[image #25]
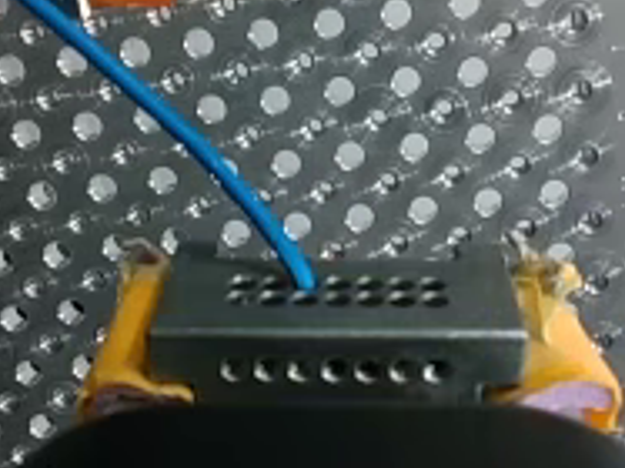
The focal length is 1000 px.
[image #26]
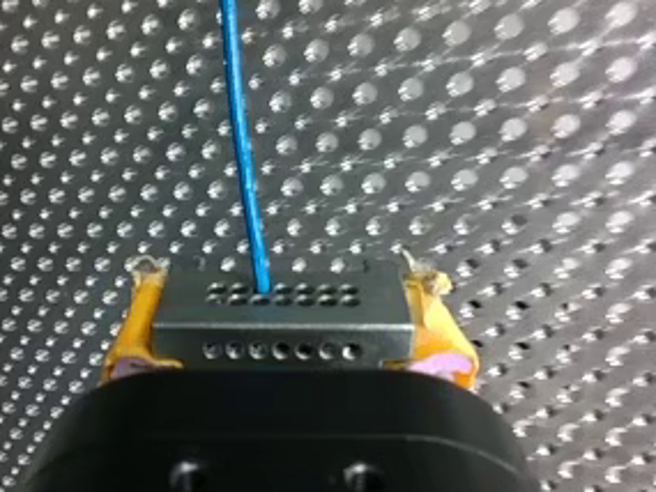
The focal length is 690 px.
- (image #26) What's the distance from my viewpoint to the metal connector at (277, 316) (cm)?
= 11.0
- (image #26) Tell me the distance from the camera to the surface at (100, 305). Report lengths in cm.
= 38.8
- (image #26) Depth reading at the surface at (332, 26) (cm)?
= 30.1
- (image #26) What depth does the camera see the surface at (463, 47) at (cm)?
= 28.7
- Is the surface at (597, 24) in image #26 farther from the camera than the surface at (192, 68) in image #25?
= No.
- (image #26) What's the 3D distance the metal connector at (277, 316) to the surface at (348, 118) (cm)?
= 21.1
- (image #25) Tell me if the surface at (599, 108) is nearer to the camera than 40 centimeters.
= Yes.
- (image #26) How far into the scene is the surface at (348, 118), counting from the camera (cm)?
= 30.9
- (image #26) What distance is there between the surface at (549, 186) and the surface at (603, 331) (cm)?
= 6.8
